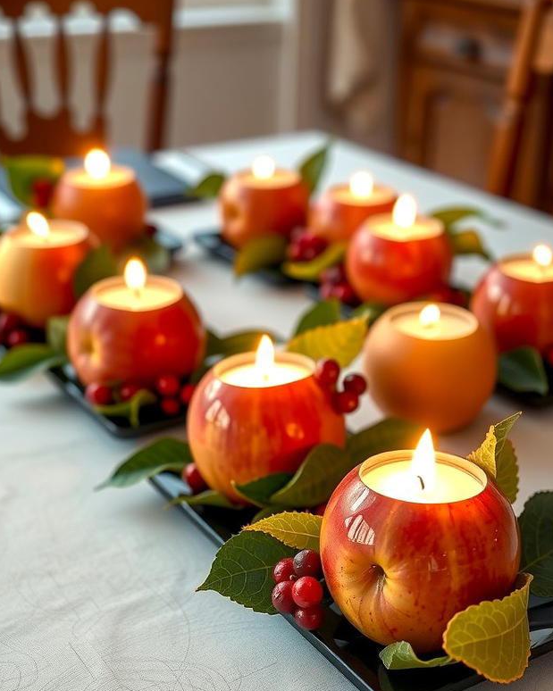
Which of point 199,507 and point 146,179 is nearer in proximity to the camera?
point 199,507

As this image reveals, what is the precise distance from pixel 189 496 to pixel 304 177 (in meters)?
0.55

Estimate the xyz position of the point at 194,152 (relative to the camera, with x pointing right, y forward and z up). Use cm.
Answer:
(-11, 144, 27)

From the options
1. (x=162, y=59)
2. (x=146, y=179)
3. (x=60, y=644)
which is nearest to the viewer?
(x=60, y=644)

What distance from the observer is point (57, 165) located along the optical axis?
110cm

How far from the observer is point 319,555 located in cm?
52

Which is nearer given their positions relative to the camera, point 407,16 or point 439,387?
point 439,387

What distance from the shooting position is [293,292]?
3.26 feet

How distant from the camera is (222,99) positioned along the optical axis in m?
2.68

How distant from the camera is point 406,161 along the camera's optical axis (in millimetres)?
2695

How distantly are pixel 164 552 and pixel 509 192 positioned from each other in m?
1.06

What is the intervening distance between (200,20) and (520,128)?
1.33m

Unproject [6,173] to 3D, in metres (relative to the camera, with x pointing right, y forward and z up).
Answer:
(-0.28, 1.07, 0.18)

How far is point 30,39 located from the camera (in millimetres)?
2352

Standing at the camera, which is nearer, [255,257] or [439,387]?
[439,387]

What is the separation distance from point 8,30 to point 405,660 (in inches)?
86.7

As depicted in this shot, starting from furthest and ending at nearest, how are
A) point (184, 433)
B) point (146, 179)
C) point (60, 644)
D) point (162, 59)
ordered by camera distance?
point (162, 59) > point (146, 179) > point (184, 433) > point (60, 644)

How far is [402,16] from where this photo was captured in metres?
2.51

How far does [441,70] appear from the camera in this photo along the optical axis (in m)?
2.48

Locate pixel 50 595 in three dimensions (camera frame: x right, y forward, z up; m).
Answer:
(-0.12, 0.57, -0.14)

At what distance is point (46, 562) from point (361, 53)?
2.10 meters

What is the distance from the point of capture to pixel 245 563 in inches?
20.5

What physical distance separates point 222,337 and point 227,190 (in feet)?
0.87
